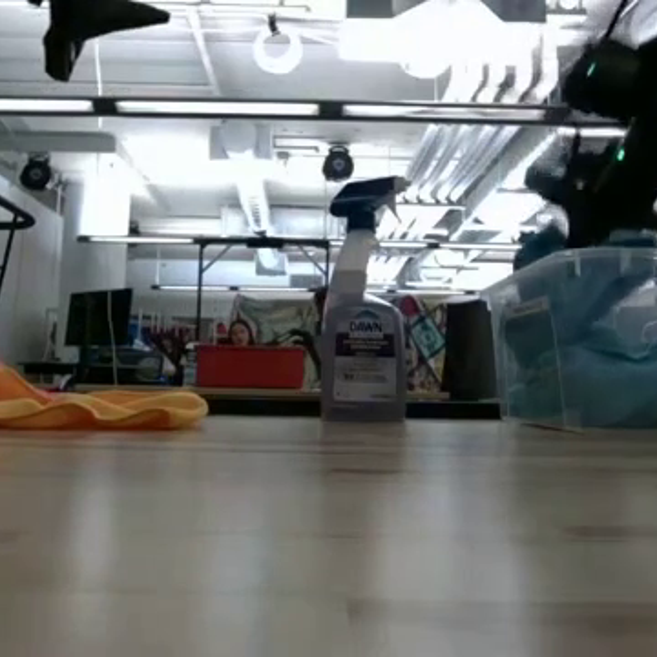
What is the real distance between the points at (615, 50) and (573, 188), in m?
0.15
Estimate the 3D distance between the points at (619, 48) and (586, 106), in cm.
5.6
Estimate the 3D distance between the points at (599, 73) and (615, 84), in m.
0.02
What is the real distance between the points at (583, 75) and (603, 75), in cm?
2.0
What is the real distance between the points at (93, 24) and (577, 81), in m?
0.44
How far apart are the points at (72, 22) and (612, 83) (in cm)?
47.7
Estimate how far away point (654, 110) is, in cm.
52.1
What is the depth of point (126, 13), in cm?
48.6
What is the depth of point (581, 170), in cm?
59.8
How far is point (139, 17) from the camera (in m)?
0.49
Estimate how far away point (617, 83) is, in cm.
54.3
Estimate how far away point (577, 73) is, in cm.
57.2
